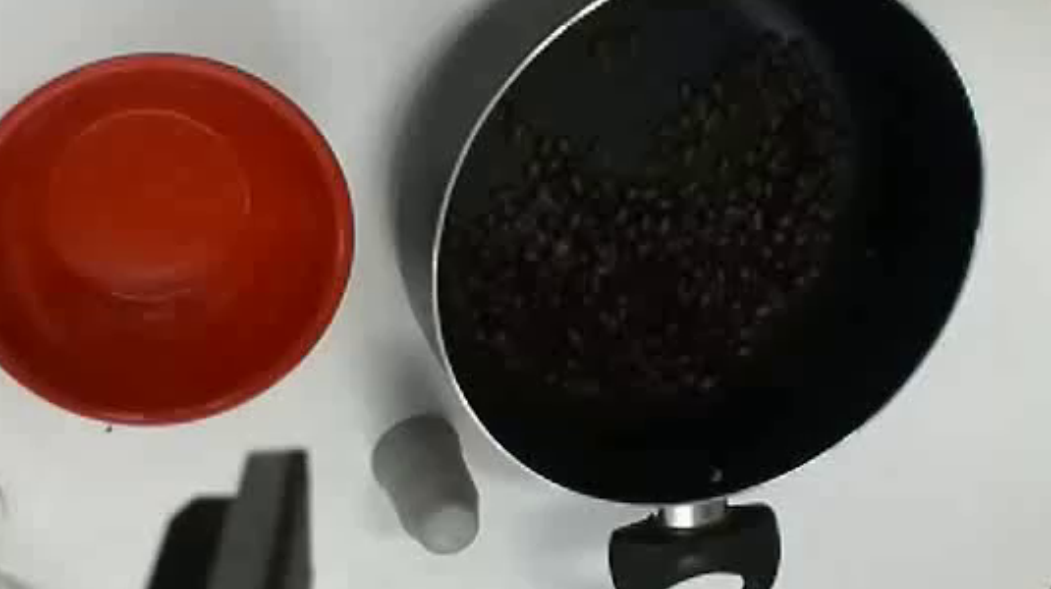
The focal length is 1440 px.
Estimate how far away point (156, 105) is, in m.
0.605
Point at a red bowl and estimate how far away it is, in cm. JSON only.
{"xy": [152, 205], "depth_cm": 63.3}
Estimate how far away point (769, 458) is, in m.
0.674
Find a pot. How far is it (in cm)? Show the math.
Position in the image: (692, 160)
Endpoints: (490, 4), (922, 360)
Apparent size = √((922 - 490)² + (360 - 4)²) = 560 px
Real size ≈ 25.5 cm
Depth = focal length × real size / apparent size = 1440 × 25.5 / 560 = 65.6 cm
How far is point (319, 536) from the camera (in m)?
0.728
